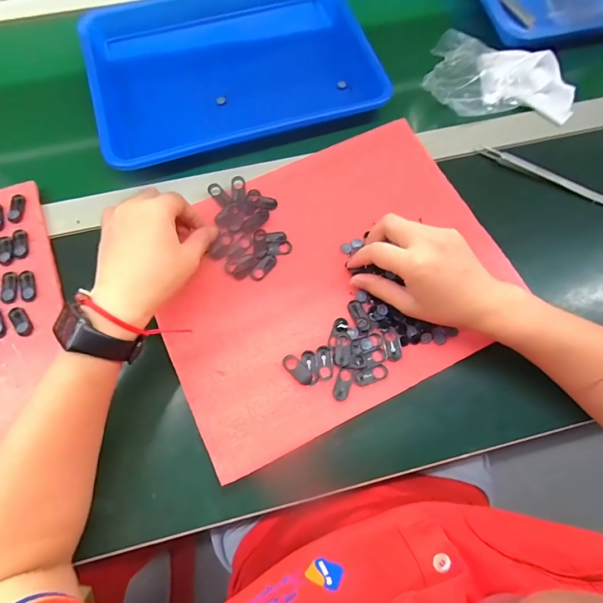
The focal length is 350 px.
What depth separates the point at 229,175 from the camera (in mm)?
378

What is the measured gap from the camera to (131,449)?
0.307 meters

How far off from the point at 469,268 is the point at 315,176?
0.617 feet

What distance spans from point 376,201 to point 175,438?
31.0cm

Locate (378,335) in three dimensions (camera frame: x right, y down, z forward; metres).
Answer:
(0.073, 0.032, 0.333)

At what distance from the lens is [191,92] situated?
1.594 ft

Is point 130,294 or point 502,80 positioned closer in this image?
point 130,294

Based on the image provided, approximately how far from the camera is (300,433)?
0.308 m

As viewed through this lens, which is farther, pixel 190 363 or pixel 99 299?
pixel 190 363

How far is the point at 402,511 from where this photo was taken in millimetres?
292

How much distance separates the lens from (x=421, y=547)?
0.816 feet

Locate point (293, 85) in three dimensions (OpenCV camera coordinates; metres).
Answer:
(-0.010, -0.291, 0.473)

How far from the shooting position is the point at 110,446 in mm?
302

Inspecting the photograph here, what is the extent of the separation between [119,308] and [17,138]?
0.729m

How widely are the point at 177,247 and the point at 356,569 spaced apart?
10.52 inches

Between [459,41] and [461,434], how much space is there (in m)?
0.474

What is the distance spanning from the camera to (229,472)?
29.7cm

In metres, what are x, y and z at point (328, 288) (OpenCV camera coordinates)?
(0.027, -0.013, 0.345)

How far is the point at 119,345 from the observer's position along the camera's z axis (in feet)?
0.836

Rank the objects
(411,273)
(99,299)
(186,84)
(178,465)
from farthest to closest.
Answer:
(186,84)
(178,465)
(411,273)
(99,299)

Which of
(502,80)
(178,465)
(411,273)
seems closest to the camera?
(411,273)

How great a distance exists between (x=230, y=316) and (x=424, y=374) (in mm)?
188
